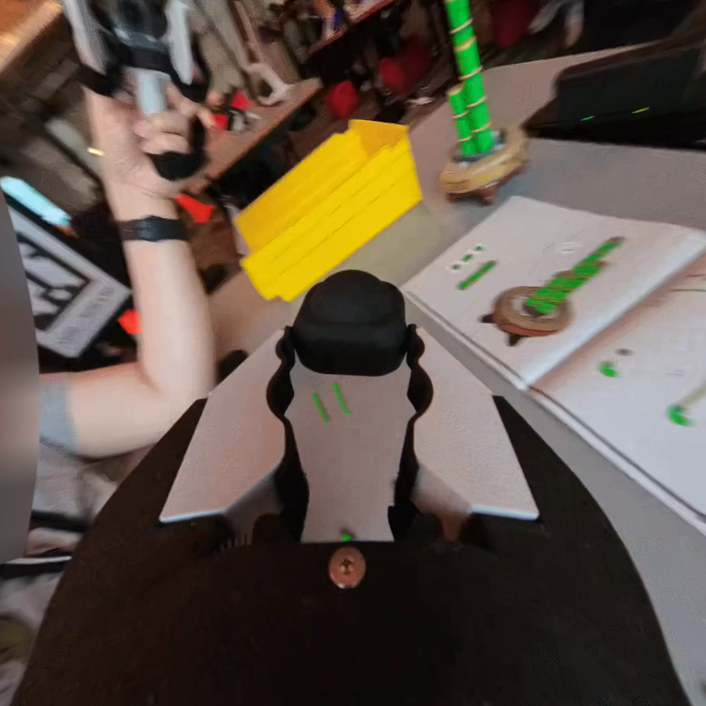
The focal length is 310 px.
Please compare the open instruction booklet located at 561,296 and the grey table located at 620,177 and say which is nearer to the camera. open instruction booklet
What's the range from the camera to the yellow bin located at 335,209 in cm? Number only. 43.1
What's the camera's distance to the spot at 570,21 in cm? Number only. 179.2
nearer the camera? the spot at 591,4 or the bare forearm located at 165,324 bare forearm located at 165,324
How far are the yellow bin located at 335,209 and the open instruction booklet located at 561,296 from each other in cm? Number only. 30.5
Which of the spot at 597,378 and the spot at 283,425 is the camera farther from? spot at 597,378
